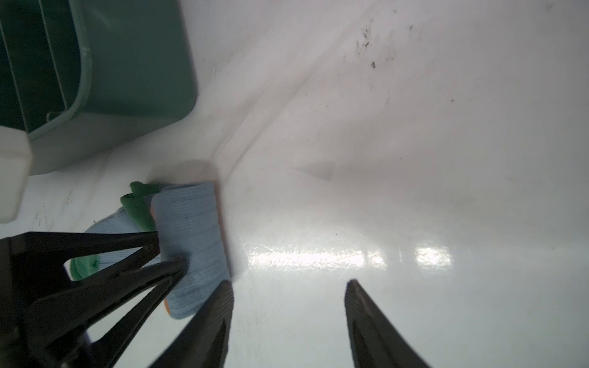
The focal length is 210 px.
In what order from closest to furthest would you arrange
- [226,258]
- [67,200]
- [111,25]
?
[111,25]
[226,258]
[67,200]

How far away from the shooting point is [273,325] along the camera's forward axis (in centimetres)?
18.5

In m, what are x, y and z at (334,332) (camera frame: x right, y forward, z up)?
(0.031, 0.167, -0.108)

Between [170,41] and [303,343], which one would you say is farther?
[303,343]

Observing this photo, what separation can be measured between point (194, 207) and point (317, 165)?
0.316 feet

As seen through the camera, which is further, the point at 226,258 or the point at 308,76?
the point at 226,258

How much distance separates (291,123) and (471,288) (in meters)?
0.151

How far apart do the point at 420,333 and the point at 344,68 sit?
174 mm

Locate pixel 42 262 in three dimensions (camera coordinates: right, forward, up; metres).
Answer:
(-0.137, 0.109, -0.040)

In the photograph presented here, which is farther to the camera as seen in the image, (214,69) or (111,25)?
(214,69)

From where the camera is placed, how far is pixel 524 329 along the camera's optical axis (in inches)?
5.01

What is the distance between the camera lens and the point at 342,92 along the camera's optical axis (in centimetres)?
13.8

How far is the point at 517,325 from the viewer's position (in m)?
0.128

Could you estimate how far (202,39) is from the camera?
0.539 ft

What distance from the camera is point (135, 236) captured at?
14.4 cm

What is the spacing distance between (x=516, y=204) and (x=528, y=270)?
3.6 cm

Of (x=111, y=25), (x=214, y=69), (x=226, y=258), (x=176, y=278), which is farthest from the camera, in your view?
(x=226, y=258)

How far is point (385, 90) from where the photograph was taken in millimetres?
129

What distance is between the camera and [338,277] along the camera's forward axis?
0.158 meters

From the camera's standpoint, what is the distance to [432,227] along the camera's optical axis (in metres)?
0.134

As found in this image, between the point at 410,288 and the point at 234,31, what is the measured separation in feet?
0.708

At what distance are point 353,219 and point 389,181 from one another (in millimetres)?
34

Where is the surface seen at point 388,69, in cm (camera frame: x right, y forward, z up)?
(5.8, 12.7, 6.6)
